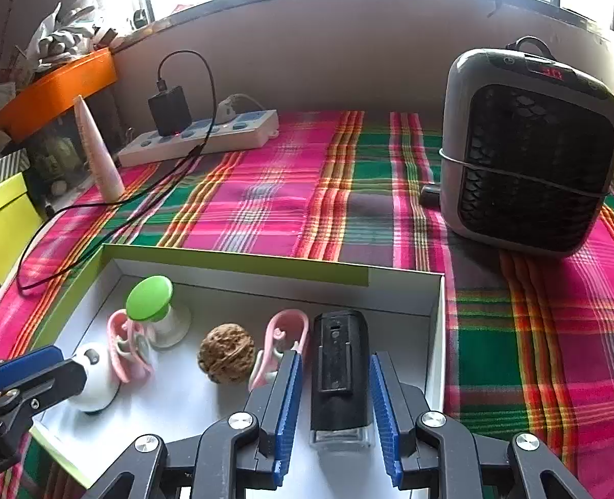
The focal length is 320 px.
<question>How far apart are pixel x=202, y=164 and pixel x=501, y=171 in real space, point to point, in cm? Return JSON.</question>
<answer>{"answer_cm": 32.5}</answer>
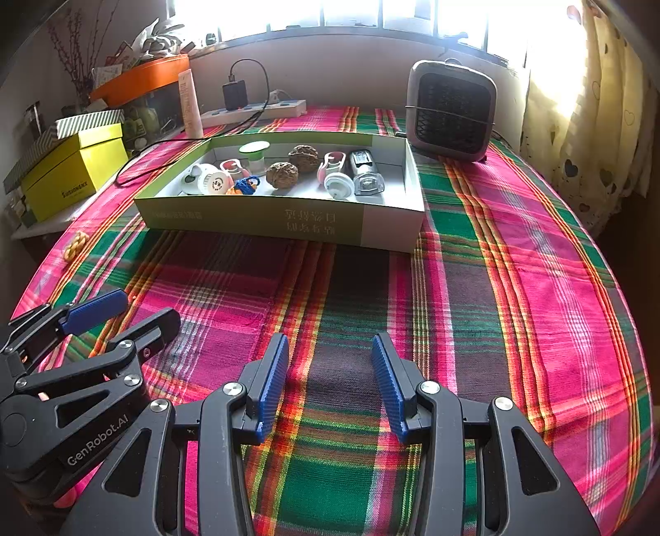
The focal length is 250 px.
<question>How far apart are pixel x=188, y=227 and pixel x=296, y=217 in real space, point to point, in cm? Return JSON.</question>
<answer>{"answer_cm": 10.1}</answer>
